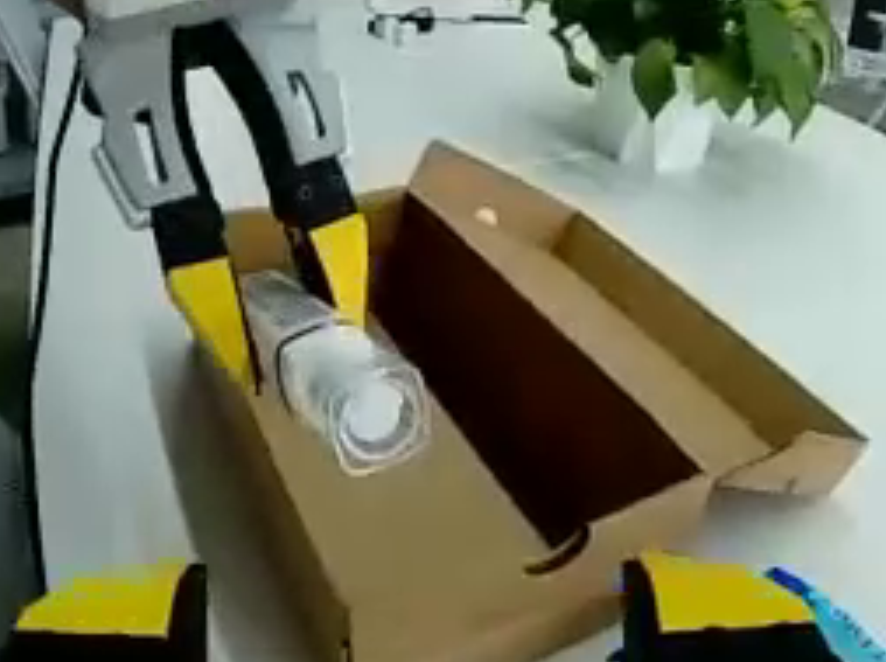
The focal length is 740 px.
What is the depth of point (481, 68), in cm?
113.4
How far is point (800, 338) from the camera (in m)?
0.507
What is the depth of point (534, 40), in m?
1.342
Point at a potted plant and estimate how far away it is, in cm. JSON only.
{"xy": [702, 19], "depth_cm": 66.9}
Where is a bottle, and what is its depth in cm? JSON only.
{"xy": [344, 380], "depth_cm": 18.9}
